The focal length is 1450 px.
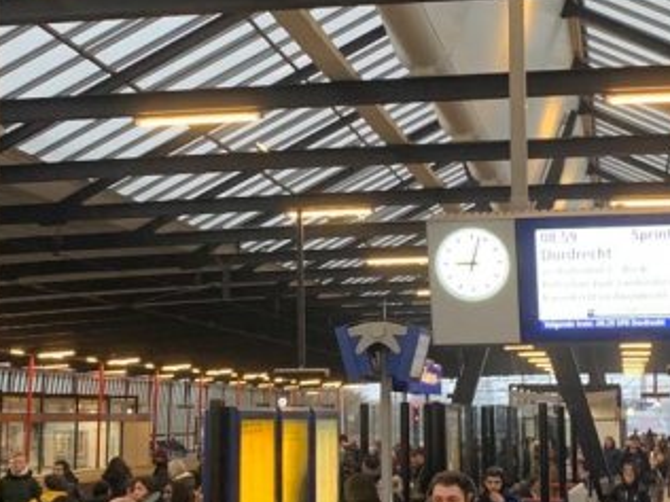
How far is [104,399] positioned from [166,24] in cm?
1806

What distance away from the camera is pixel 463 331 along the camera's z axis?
787 cm

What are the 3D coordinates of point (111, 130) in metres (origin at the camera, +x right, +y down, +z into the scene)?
(-3.50, -1.89, 22.75)

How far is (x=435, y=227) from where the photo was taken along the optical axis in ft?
26.2

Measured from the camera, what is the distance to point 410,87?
17.5m

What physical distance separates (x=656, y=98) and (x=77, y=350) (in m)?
40.9

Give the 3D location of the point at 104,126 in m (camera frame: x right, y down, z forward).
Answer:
(-3.56, -1.93, 22.52)

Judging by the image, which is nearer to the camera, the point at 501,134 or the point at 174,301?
the point at 501,134

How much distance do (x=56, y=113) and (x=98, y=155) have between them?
237 inches

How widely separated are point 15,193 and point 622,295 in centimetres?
1937

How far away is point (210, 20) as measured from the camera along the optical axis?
19.1m

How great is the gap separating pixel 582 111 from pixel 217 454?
77.4 feet

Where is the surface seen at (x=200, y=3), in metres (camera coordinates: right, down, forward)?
(-1.26, -2.32, 13.62)

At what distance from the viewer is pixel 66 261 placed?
111 feet

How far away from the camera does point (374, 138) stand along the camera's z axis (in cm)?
2895

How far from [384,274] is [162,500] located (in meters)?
29.4

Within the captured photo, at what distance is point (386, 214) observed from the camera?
37420 mm

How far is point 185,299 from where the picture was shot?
42.1 metres

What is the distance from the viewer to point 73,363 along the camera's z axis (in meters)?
60.3
